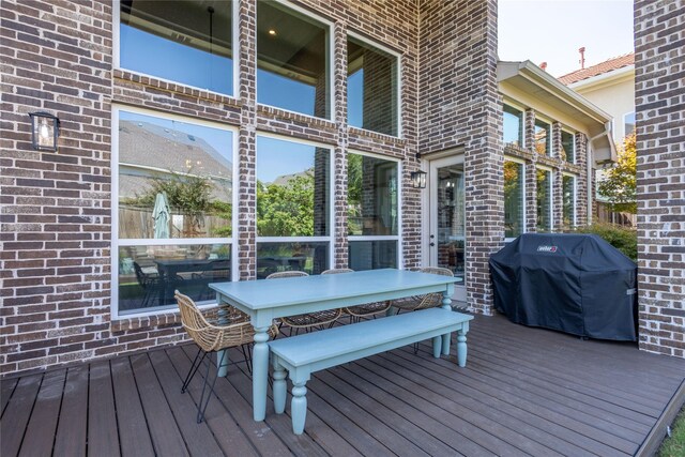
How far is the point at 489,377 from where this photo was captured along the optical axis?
2.84 metres

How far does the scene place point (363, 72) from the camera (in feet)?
18.2

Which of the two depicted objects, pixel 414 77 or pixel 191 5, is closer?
pixel 191 5

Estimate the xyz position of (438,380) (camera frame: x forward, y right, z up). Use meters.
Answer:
(2.79, 0.81, -1.28)

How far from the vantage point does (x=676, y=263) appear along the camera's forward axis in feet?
10.7

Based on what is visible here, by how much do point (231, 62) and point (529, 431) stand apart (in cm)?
470

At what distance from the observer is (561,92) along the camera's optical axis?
19.5ft

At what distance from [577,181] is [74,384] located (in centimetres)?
932

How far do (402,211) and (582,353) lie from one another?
3.11m

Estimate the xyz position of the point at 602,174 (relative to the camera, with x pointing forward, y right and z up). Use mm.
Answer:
(9703, 7601, 1567)

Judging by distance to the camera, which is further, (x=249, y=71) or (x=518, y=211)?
(x=518, y=211)

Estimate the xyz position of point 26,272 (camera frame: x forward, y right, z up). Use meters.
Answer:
(2.88, -2.75, -0.38)

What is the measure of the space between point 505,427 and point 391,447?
782 millimetres

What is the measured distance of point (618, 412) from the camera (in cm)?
227

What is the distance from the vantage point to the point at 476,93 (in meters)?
5.00

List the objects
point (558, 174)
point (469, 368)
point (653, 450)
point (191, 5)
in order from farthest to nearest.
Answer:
1. point (558, 174)
2. point (191, 5)
3. point (469, 368)
4. point (653, 450)

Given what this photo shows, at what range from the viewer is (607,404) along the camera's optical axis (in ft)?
7.83

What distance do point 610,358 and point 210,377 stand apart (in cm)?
380

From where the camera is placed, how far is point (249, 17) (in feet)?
13.7

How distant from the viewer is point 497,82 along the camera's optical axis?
5.00 metres

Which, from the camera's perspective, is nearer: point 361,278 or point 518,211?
point 361,278

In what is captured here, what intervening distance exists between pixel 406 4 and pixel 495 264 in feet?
15.4

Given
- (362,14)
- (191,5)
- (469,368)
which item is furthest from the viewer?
(362,14)
